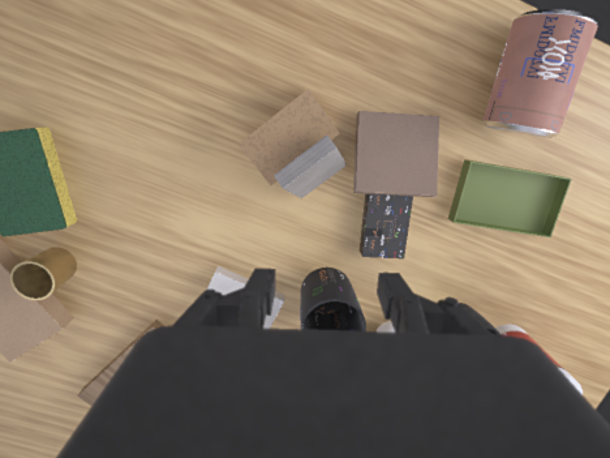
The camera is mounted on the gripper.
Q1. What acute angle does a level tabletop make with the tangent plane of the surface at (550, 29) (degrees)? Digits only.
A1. 32

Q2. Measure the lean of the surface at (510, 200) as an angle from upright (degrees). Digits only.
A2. 90

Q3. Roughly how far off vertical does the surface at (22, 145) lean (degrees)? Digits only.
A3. 90

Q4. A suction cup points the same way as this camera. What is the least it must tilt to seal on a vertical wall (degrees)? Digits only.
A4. 72

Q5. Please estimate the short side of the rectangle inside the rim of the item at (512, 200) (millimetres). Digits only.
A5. 71

